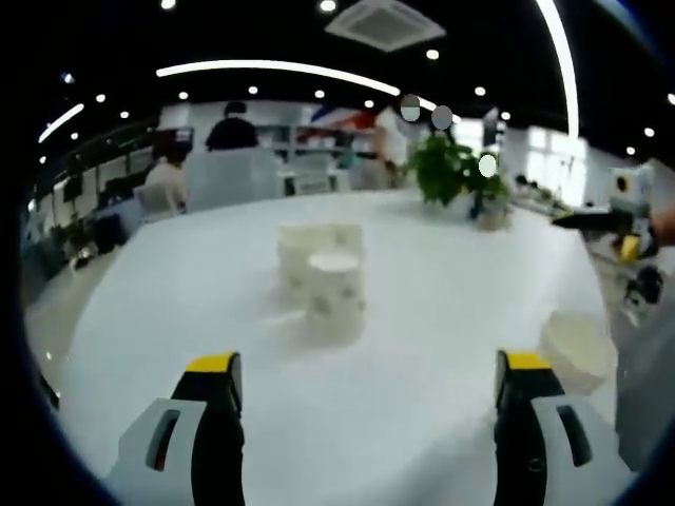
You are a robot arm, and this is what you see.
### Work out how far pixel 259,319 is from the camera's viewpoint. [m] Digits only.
0.240

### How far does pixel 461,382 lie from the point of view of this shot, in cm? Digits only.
17.4

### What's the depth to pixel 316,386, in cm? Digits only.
16.9

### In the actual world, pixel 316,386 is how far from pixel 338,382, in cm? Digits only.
1.9

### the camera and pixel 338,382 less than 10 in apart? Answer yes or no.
yes

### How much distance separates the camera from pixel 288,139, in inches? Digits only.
178.0

